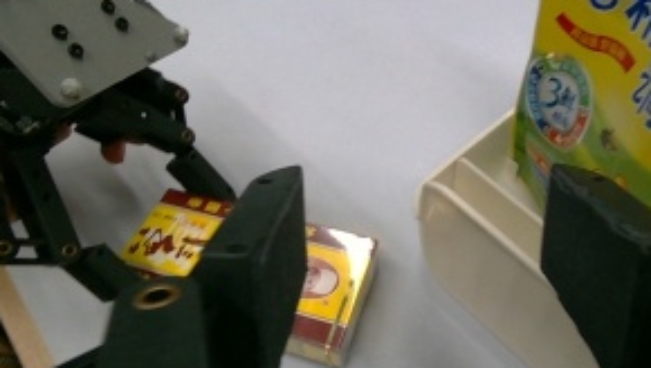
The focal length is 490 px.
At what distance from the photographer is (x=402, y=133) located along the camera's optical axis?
316 millimetres

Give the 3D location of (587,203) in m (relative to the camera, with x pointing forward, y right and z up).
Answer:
(0.079, 0.045, -0.003)

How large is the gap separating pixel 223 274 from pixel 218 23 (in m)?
0.37

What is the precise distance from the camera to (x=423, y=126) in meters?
0.32

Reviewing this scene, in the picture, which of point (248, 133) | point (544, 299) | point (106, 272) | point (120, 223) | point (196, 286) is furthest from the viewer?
point (248, 133)

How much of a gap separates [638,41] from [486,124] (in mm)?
165

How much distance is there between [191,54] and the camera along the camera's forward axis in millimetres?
385

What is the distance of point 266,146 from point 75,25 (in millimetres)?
155

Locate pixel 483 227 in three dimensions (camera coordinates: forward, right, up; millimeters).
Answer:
(163, 54, -15)

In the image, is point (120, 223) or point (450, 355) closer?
point (450, 355)

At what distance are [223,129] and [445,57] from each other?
6.66 inches

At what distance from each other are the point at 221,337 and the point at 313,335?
0.15 metres

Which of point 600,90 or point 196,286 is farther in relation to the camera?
point 600,90

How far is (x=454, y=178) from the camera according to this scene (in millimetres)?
233

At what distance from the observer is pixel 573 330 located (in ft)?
0.51

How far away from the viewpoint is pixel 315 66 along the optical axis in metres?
0.36

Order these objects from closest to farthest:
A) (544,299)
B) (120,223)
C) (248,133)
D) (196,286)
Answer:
(196,286), (544,299), (120,223), (248,133)

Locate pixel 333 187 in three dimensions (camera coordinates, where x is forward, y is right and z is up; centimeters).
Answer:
(29.6, 0.6, -0.2)

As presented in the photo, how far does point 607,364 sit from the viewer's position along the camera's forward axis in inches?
2.91

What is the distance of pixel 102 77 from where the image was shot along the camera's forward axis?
182 mm

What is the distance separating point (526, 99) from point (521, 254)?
0.09 meters

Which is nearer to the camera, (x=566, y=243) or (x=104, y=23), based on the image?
(x=566, y=243)

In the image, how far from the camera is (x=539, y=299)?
0.16 metres
